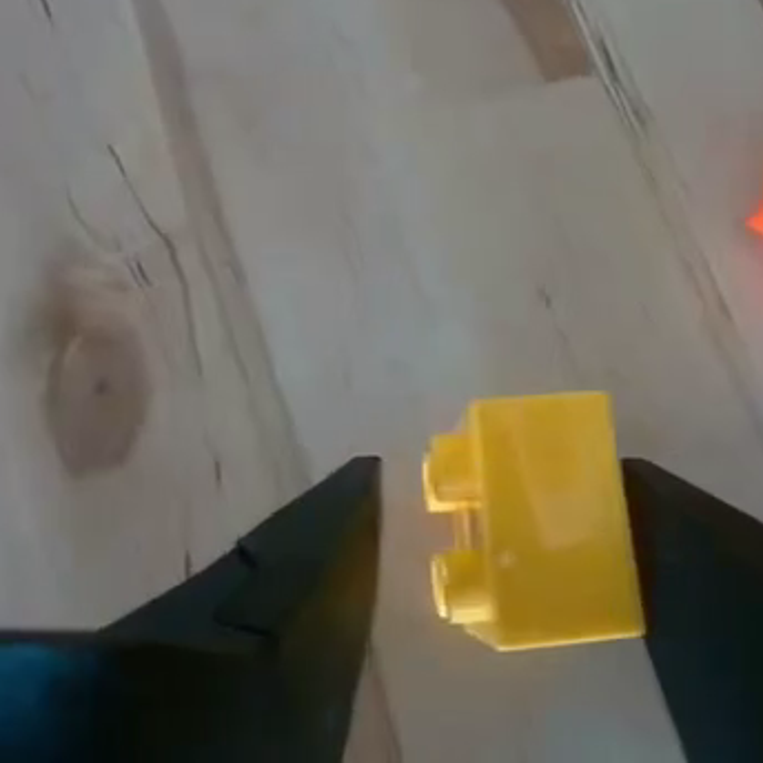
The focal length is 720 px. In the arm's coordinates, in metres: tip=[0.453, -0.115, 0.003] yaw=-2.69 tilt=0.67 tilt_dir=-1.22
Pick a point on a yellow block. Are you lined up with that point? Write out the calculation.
Yellow block: pixel (540, 515)
Spot straight below the gripper: (510, 495)
Gap right in the image ≈ 0.001 m
Gap up in the image ≈ -0.005 m
Image right, in the arm's axes = (cos(yaw), sin(yaw)) = (cos(-2.69), sin(-2.69)) = (-0.900, -0.436)
Image up, in the arm's axes = (-sin(yaw), cos(yaw)) = (0.436, -0.900)
Move = gap right · image right + gap up · image up = 0.001 · (-0.900, -0.436) + (-0.005) · (0.436, -0.900) = (-0.003, 0.004) m
New position = tip + move = (0.453, -0.115) + (-0.003, 0.004) = (0.450, -0.111) m
Distance to move = √((-0.003)² + 0.004²) = 0.005 m
Lined up (within 0.02 m)? 0.005 < 0.02, so yes
